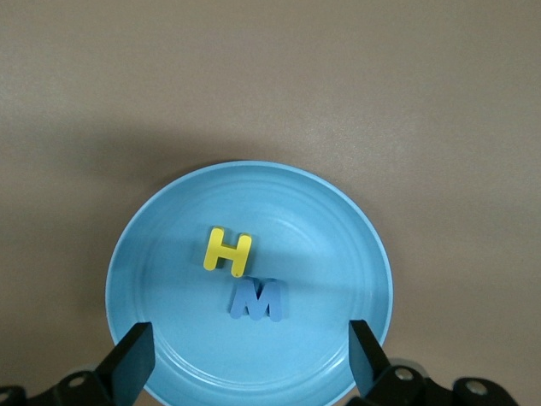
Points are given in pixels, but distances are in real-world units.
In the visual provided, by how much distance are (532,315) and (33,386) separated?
15.59 inches

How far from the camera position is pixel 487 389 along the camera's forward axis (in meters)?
0.092

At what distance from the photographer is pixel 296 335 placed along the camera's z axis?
0.251 m

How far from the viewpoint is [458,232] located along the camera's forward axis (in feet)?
0.821

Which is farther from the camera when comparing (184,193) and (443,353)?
(443,353)

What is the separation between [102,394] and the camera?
0.095m

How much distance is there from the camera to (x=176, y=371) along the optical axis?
0.244 m

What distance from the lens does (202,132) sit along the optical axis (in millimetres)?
233

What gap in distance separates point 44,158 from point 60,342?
138 mm

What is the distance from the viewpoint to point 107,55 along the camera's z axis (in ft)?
0.732

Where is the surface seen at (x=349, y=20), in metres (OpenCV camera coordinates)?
(0.055, -0.126, 0.226)

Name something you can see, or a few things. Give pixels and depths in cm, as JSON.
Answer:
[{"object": "blue plate", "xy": [153, 230], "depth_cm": 22.7}]

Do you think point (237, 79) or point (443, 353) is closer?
point (237, 79)

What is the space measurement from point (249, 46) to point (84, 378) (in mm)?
208

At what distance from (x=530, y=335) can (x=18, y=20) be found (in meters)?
0.442

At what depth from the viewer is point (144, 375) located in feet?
0.450

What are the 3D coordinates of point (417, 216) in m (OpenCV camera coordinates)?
(0.111, 0.010, 0.248)
